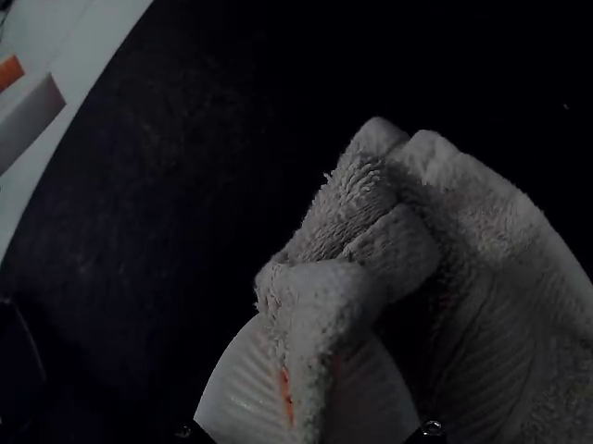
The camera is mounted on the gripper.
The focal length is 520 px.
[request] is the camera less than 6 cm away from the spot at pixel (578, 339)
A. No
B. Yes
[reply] A
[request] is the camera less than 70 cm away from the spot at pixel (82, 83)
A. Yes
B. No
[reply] A
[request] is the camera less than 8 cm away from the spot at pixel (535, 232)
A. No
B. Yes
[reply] A
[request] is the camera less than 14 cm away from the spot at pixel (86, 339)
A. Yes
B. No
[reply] B
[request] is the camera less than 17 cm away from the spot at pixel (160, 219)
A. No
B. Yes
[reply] A
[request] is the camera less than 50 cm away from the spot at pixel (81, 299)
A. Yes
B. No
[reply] A
